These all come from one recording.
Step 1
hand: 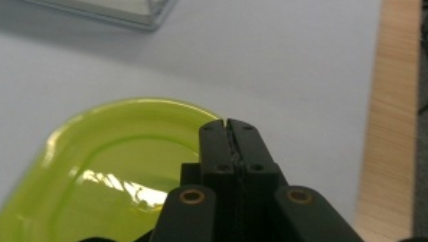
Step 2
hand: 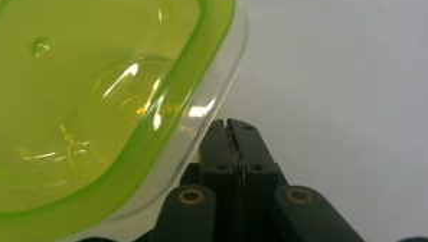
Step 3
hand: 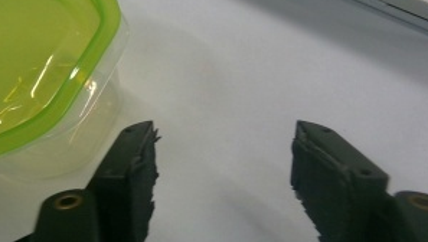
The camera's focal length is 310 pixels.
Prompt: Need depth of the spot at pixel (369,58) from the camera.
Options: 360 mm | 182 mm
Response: 182 mm

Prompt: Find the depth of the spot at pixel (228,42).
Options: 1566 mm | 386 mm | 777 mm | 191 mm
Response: 191 mm

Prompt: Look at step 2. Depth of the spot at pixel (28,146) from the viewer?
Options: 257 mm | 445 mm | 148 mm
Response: 148 mm

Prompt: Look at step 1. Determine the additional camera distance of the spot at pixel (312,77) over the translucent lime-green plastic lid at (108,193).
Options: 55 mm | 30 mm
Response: 55 mm

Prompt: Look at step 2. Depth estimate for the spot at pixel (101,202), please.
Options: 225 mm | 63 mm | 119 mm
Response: 119 mm

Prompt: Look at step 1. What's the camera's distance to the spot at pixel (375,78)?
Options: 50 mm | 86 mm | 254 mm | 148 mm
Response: 254 mm

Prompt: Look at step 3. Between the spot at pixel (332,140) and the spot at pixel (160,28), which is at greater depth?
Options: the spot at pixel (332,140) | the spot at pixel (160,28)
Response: the spot at pixel (160,28)

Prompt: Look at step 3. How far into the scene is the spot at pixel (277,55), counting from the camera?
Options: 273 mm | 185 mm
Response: 185 mm

